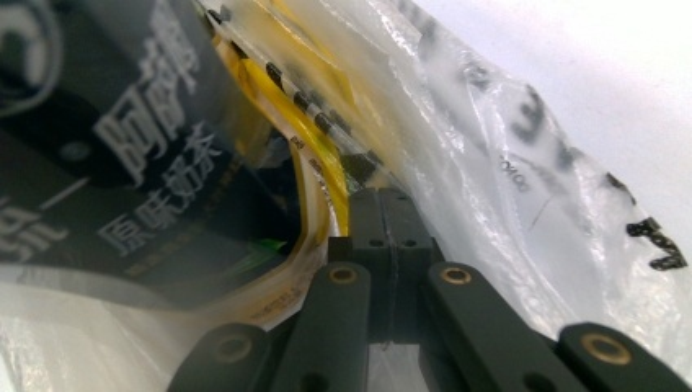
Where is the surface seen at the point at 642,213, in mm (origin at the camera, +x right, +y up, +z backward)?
(90, -5, -106)

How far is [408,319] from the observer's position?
0.079 meters

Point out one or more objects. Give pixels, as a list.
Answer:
- bottle (139,147)

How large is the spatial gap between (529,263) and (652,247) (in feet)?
0.141

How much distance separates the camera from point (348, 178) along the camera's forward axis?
0.102 metres

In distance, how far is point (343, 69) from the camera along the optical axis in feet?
0.404

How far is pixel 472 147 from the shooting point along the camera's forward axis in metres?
0.104

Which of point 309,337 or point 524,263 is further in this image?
point 524,263

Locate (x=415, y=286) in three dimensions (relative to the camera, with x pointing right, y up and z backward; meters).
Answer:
(0.016, -0.020, -0.079)

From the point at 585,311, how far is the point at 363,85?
9.2 centimetres

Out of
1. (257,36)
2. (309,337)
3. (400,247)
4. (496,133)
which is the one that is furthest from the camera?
(257,36)

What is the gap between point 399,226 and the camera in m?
0.086

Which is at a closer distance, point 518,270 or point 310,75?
point 518,270

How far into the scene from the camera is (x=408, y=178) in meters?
0.105

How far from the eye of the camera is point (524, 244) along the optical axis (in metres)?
0.094

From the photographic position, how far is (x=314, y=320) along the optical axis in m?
0.059

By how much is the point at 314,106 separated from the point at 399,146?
3.0 cm
